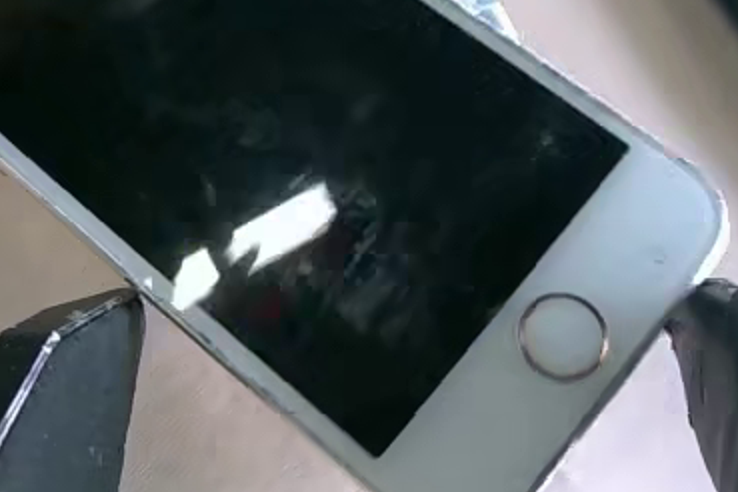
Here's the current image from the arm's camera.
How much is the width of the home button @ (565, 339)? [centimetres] 1.0 cm
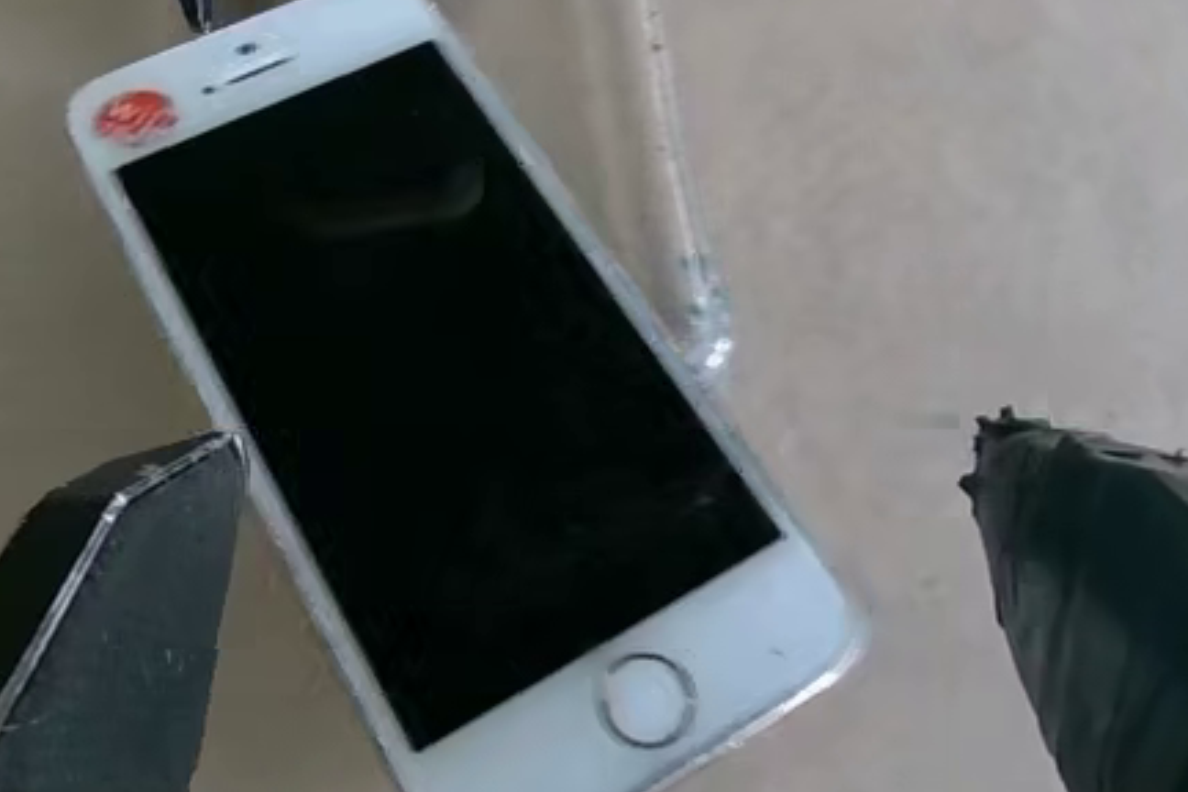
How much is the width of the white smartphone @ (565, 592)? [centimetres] 5.3 cm
